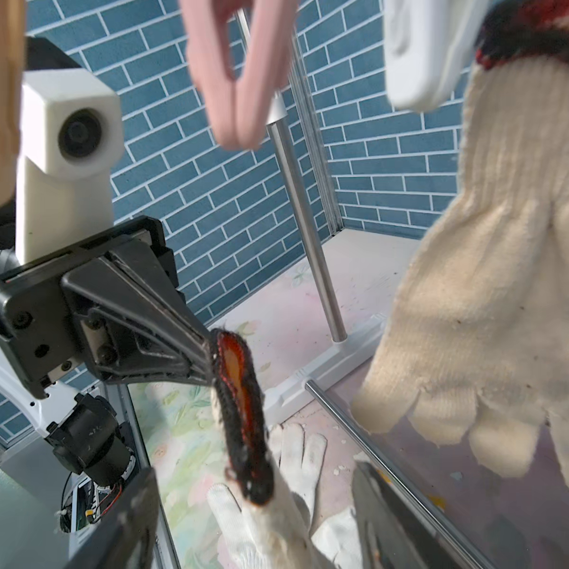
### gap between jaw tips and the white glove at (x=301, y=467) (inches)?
14.4 inches.

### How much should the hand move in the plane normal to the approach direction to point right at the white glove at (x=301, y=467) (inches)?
Right 2.7 inches / down 11.3 inches.

